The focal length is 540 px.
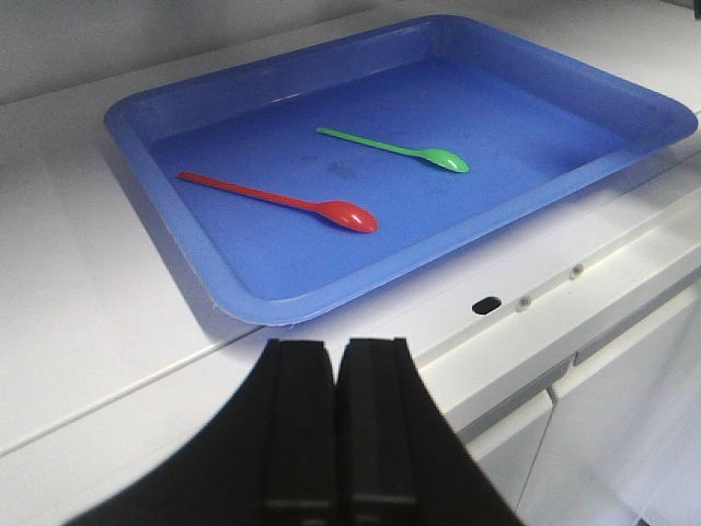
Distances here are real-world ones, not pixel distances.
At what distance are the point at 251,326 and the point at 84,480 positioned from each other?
0.306 feet

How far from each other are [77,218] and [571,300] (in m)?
0.294

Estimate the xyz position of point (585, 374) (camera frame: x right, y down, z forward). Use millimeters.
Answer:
(142, 77, 317)

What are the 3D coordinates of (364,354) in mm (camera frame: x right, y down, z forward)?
(5, 22, 104)

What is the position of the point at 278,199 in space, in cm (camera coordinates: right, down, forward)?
(-3.8, -2.5, 33.6)

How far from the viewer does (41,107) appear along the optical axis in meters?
0.465

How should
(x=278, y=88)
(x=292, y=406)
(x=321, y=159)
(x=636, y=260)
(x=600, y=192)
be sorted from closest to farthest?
(x=292, y=406) < (x=636, y=260) < (x=600, y=192) < (x=321, y=159) < (x=278, y=88)

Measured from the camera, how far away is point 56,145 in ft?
1.356

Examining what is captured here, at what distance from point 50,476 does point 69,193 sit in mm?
204

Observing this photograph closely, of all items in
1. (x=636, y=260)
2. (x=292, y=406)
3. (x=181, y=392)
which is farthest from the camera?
(x=636, y=260)

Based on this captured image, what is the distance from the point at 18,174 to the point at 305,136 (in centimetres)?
20.5

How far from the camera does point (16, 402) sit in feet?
0.789

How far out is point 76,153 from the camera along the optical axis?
0.401 meters

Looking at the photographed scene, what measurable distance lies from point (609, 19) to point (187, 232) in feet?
1.724

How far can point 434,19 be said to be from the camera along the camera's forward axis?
50.0 centimetres

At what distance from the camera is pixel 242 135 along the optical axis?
40.8cm

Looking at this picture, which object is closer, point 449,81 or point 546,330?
point 546,330

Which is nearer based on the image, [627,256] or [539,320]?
[539,320]

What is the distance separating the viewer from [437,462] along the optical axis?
0.077 metres

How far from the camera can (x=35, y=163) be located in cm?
39.3

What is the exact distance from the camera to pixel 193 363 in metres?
0.252

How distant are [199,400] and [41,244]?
0.521ft

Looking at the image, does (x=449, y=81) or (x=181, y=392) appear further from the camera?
(x=449, y=81)
